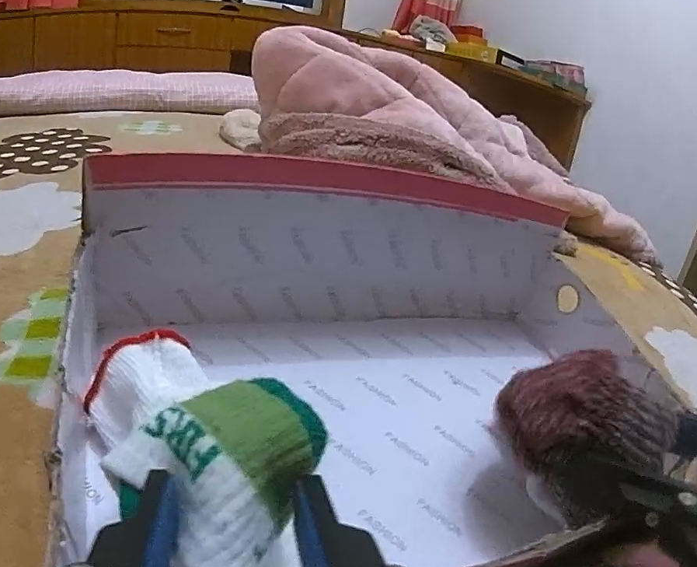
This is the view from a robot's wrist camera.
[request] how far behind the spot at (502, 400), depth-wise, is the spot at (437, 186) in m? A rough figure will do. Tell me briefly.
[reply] About 0.08 meters further away.
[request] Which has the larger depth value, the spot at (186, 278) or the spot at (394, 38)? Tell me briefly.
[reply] The spot at (394, 38) is deeper.
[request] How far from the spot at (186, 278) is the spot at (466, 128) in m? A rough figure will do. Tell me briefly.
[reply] Close to 0.49 meters.
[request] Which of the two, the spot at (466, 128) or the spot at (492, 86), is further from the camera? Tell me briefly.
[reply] The more distant is the spot at (492, 86).
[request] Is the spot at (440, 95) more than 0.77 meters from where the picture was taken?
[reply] no
